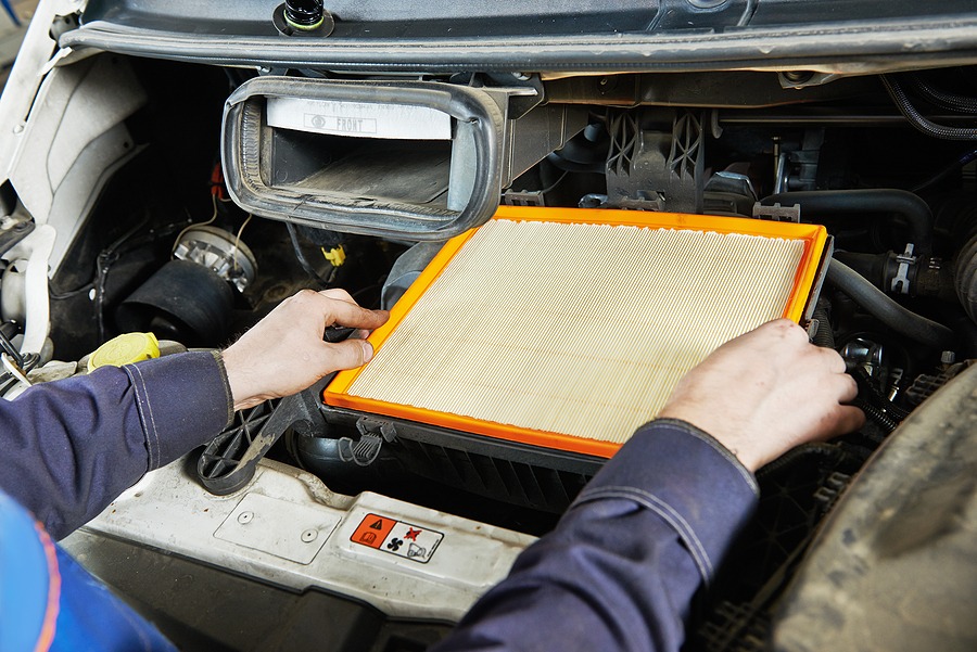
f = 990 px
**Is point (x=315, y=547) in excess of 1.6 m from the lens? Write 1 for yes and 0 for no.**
0

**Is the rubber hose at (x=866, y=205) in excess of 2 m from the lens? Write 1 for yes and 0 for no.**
0

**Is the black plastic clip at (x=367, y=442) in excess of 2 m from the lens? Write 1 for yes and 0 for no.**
0

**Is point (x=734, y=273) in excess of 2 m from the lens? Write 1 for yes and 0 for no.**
0

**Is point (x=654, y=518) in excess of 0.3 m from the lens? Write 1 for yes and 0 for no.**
1

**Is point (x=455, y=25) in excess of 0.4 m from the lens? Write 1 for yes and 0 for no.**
1

